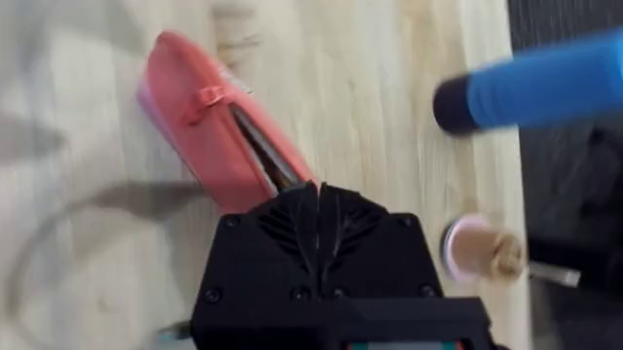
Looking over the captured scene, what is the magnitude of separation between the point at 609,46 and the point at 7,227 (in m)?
0.506

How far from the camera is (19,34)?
0.958ft

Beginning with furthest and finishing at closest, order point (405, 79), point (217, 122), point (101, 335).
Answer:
point (405, 79) > point (101, 335) > point (217, 122)

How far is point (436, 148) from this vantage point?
0.449m

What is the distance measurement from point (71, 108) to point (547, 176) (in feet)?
6.543

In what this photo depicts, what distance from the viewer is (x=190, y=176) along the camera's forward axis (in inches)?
13.31

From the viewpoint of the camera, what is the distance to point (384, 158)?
1.378 feet

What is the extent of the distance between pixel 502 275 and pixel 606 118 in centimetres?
210.8

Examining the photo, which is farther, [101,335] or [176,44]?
[101,335]

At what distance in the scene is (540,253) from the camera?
55.48 inches

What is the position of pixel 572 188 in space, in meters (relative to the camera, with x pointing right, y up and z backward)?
(1.328, -0.093, -1.837)

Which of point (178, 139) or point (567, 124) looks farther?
point (567, 124)

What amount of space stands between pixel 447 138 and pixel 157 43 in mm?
347

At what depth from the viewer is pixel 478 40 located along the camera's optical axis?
1.567ft

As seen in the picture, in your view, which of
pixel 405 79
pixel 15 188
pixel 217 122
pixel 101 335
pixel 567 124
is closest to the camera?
pixel 217 122

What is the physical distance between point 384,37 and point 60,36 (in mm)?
324

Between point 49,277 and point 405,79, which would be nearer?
point 49,277

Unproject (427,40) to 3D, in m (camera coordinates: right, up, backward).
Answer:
(0.140, 0.163, -0.446)

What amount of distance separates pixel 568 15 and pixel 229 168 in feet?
7.230

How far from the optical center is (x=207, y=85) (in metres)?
0.248

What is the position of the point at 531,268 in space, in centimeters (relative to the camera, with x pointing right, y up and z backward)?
(24.3, -11.1, -39.9)

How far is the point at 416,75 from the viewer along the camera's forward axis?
0.438 metres

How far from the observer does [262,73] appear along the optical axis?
366 millimetres
